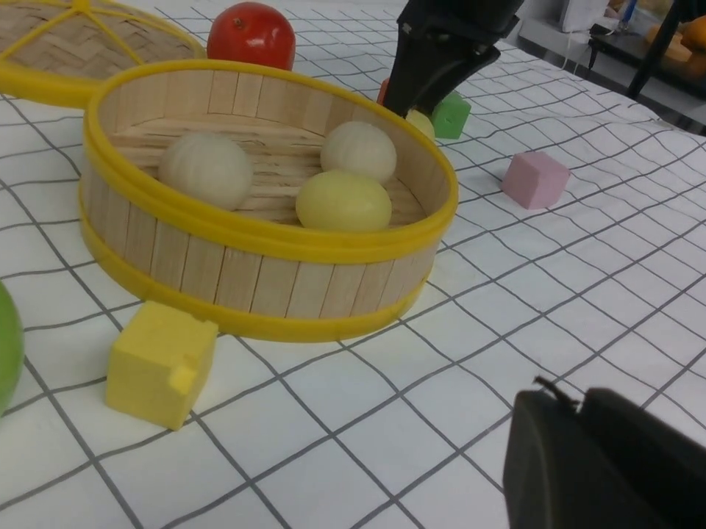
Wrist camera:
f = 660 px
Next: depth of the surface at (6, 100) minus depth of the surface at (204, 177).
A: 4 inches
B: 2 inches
A
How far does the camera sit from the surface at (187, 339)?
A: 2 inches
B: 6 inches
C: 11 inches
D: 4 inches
C
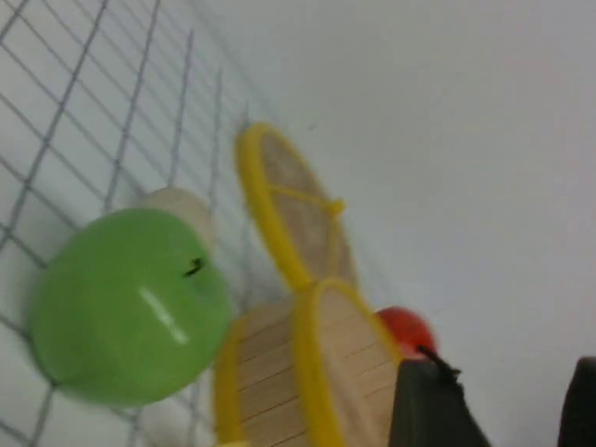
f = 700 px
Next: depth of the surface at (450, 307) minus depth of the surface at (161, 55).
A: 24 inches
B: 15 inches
B
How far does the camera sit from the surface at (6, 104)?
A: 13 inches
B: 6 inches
A
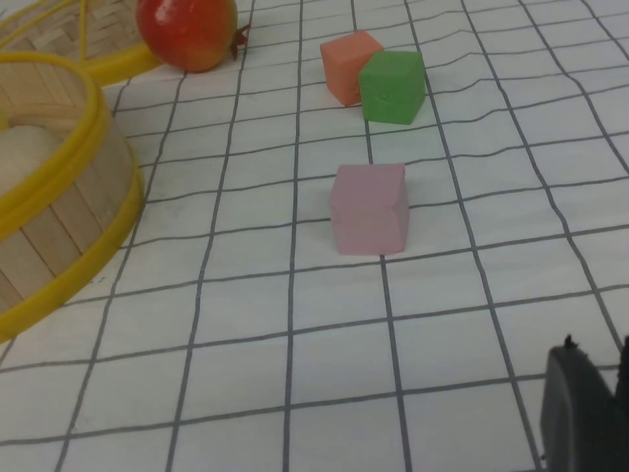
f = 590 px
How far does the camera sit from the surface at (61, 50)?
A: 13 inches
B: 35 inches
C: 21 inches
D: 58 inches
C
